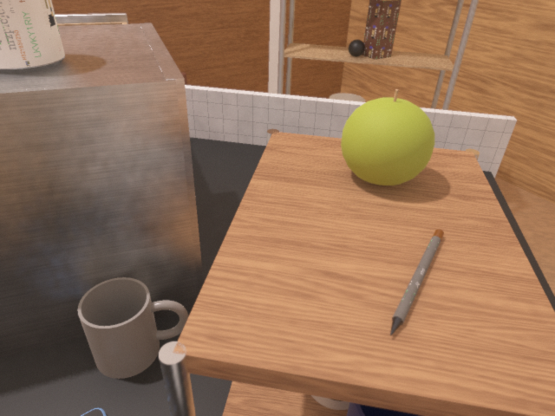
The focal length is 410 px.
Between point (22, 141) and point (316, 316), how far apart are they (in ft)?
0.925

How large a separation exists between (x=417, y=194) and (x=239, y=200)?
40.8 cm

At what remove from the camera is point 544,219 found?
218.0cm

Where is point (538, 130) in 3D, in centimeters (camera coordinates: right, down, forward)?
(146.0, -43.3, 226.9)

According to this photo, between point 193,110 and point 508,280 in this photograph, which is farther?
point 193,110

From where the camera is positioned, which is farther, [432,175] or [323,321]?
[432,175]

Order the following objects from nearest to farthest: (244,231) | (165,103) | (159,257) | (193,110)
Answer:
(244,231)
(165,103)
(159,257)
(193,110)

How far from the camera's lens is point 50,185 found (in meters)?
0.369

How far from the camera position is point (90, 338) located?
1.333ft

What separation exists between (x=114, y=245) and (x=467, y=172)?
0.372 meters

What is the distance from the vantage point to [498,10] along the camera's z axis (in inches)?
89.05

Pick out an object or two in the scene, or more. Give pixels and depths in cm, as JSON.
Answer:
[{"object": "mug", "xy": [129, 337], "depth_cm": 40.8}, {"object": "pen", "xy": [415, 282], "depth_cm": 26.8}]

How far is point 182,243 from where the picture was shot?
456 millimetres

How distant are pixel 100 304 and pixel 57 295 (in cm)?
4.4

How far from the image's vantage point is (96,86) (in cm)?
33.8

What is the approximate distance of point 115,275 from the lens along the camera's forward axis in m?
0.447

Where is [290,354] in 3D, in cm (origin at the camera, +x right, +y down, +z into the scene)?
(0.7, 8.2, 22.7)

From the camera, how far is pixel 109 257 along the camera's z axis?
43.2 centimetres
